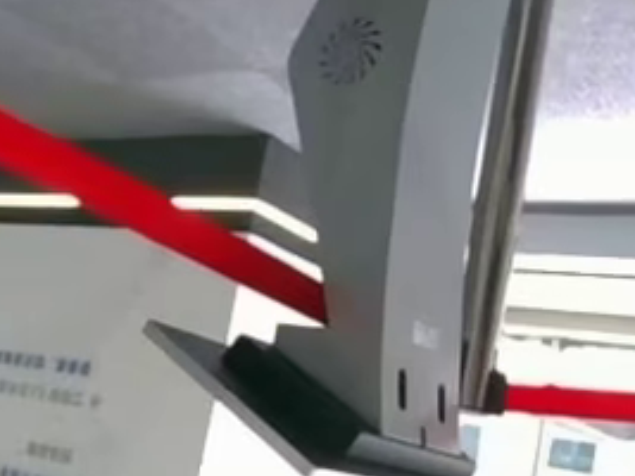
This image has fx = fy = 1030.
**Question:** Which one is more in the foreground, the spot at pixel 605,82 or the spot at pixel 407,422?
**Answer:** The spot at pixel 407,422.

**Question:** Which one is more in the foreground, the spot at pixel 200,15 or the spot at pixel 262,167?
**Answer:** The spot at pixel 200,15.

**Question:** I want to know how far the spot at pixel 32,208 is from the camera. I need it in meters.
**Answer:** 3.83 m.

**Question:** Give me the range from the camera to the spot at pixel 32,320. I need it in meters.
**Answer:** 3.58 m.

